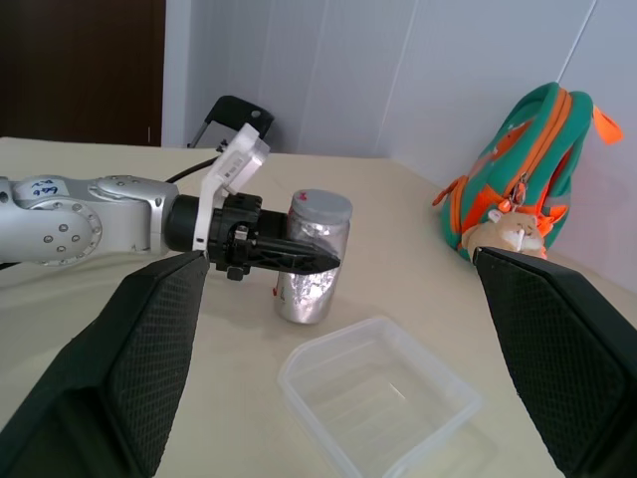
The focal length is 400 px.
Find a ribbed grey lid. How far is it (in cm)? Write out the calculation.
Pixel: (319, 206)
Edges: (292, 206), (351, 206)
Apparent size = 351 - 292 = 59 px
True size ≈ 5.1 cm
Distance = focal length · true size / apparent size = 400 · 5.1 / 59 = 34.6 cm
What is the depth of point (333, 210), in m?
0.322
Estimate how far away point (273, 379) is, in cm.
28.7
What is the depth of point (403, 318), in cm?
39.5
